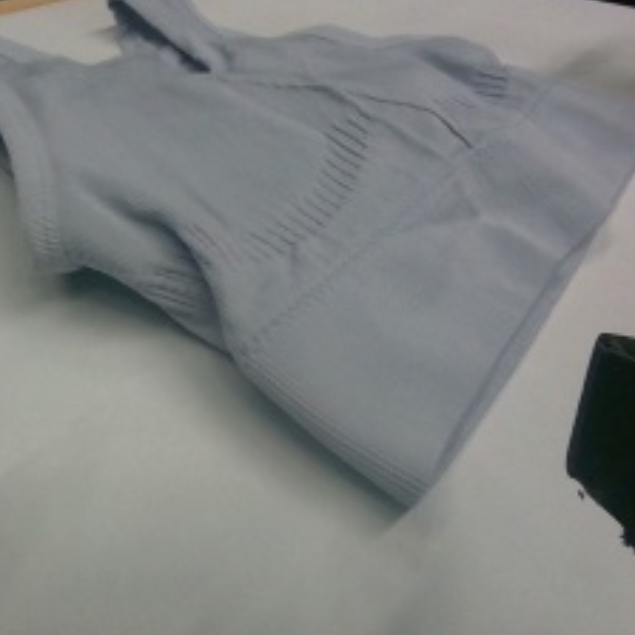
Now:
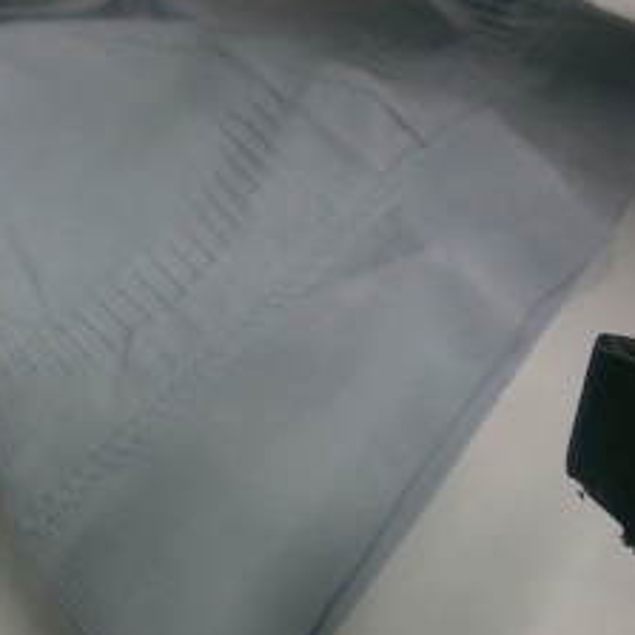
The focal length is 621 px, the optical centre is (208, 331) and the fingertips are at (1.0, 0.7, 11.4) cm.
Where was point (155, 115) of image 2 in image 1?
[278, 126]
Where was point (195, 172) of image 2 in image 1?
[312, 160]
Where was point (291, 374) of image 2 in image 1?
[406, 278]
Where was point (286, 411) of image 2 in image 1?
[407, 301]
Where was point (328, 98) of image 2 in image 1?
[401, 114]
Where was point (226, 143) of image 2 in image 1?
[331, 144]
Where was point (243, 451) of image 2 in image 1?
[383, 322]
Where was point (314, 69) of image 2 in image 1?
[388, 97]
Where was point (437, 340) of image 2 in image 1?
[500, 269]
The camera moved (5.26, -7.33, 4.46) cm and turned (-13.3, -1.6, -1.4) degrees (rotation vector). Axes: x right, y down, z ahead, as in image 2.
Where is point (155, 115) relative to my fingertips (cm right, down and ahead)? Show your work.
Match in image 1: (278, 126)
Lens distortion: small
With the camera's turn undone = (278, 126) rotated by (13.3, 1.6, 1.4) degrees = (312, -49)
Disparity in y = -49 − 115 = -164 px
Pixels from centre = -49 − 331 = -380 px
Depth = (focal length × move down − pixels from centre × move ahead) ÷ disparity = (621 × (-7.33) − (-380) × 4.46) ÷ (-164) = (-4551.93 − (-1694.8)) ÷ (-164) = -2857.13 ÷ (-164) = 17.4 cm
Right of the camera = (x − centre x) × depth ÷ focal length = (155 − 208) × 17.4 ÷ 621 = -1.5 cm
Down from the camera = (y − centre y) × depth ÷ focal length = (115 − 331) × 17.4 ÷ 621 = -6.1 cm
Offset = (right, down, depth) − fingertips = (-1.5, -6.1, 17.4) − (1.0, 0.7, 11.4) = (-2.5, -6.8, 6.0) cm
Between the fingers? no
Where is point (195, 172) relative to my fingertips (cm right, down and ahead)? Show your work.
Match in image 1: (312, 160)
Lens distortion: small
With the camera's turn undone = (312, 160) rotated by (13.3, 1.6, 1.4) degrees = (348, -7)
Disparity in y = -7 − 172 = -179 px
Pixels from centre = -7 − 331 = -338 px
Depth = (focal length × move down − pixels from centre × move ahead) ÷ disparity = (621 × (-7.33) − (-338) × 4.46) ÷ (-179) = (-4551.93 − (-1507.48)) ÷ (-179) = -3044.45 ÷ (-179) = 17.0 cm
Right of the camera = (x − centre x) × depth ÷ focal length = (195 − 208) × 17.0 ÷ 621 = -0.4 cm
Down from the camera = (y − centre y) × depth ÷ focal length = (172 − 331) × 17.0 ÷ 621 = -4.4 cm
Offset = (right, down, depth) − fingertips = (-0.4, -4.4, 17.0) − (1.0, 0.7, 11.4) = (-1.4, -5.1, 5.6) cm
Between the fingers? no
